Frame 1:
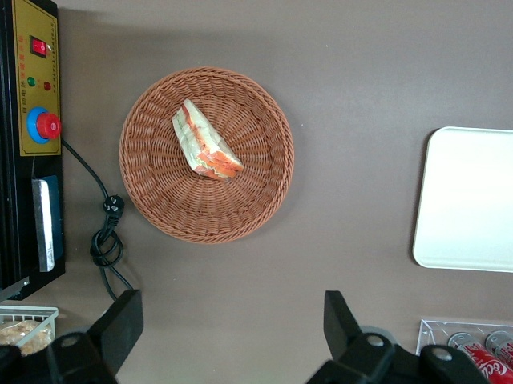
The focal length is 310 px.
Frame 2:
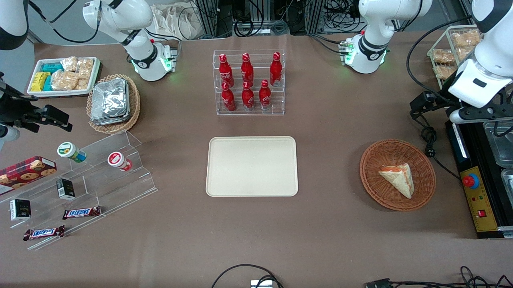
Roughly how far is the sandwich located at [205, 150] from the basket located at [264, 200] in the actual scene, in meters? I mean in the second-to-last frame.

0.15 m

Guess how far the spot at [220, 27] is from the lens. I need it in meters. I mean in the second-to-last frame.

0.53 m

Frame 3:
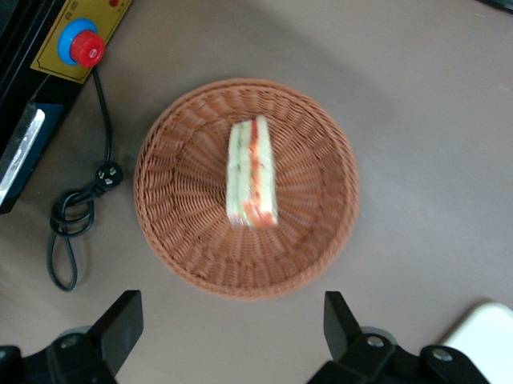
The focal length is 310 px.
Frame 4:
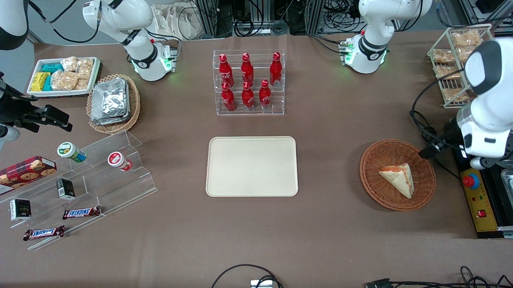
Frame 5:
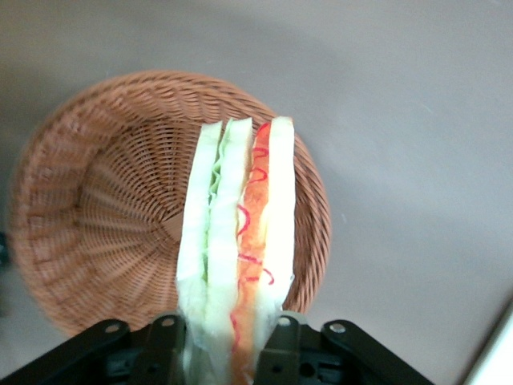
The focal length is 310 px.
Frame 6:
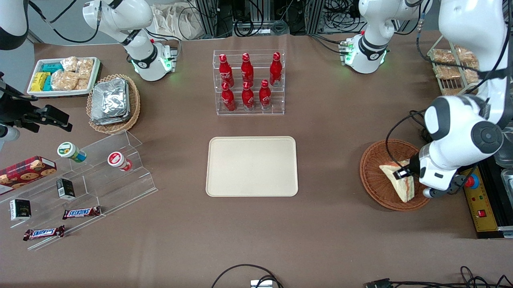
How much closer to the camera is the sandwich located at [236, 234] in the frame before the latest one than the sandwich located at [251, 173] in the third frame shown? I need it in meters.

0.23 m

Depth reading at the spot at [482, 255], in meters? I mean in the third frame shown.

0.46 m

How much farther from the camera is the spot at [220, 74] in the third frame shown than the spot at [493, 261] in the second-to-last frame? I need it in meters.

0.08 m

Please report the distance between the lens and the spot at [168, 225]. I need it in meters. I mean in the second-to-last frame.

0.32 m

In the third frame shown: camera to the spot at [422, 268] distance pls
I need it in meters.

0.47 m

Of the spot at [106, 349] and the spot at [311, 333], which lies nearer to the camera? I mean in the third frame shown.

the spot at [106, 349]

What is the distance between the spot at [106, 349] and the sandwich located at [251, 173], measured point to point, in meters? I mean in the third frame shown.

0.25 m

